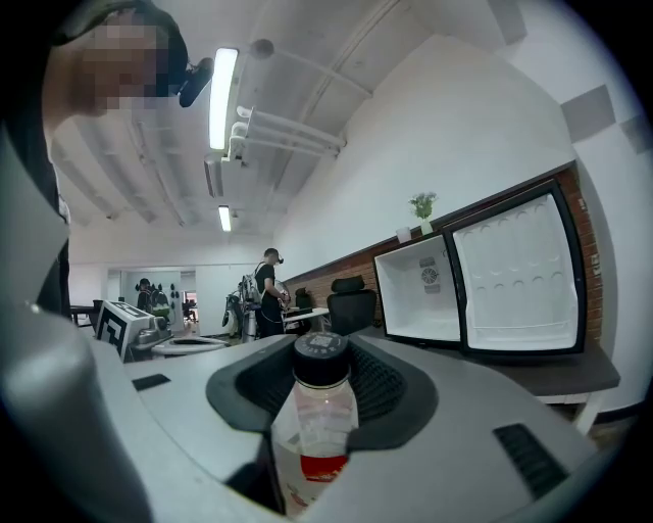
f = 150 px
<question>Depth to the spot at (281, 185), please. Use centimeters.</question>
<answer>291.0 centimeters.</answer>
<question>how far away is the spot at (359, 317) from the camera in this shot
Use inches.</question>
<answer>54.6 inches.</answer>
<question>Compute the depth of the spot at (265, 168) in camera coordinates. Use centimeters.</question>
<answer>250.5 centimeters.</answer>
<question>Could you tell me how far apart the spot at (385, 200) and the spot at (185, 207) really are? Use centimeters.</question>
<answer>476.4 centimeters.</answer>
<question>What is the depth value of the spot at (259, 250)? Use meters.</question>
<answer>4.697 meters.</answer>
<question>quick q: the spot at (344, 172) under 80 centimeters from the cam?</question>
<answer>Nope.</answer>
